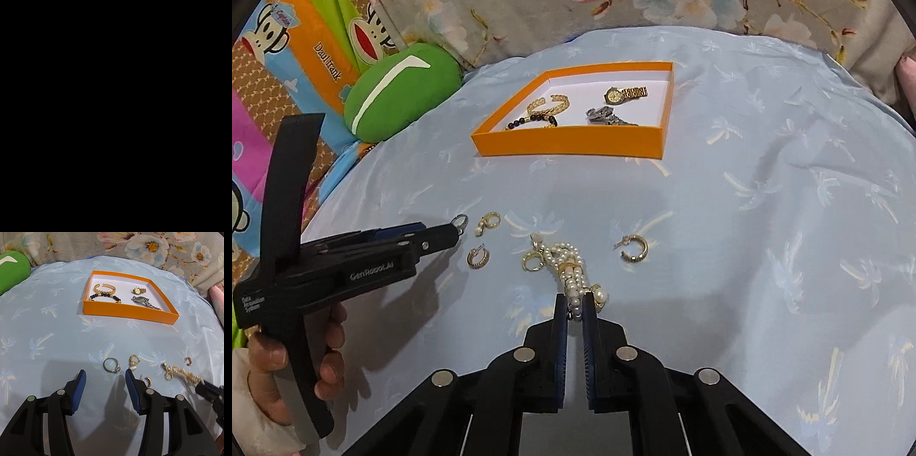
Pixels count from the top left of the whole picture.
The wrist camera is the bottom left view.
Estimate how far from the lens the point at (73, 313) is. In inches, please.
Depth: 7.4 inches.
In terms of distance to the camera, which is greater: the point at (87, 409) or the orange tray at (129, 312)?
The orange tray at (129, 312) is the more distant one.
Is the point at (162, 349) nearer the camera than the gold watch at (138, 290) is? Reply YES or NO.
YES
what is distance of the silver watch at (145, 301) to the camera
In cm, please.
23.8 centimeters, roughly.
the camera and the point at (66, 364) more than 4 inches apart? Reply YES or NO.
YES
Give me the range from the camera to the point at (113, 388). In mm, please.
Its depth is about 122 millimeters.
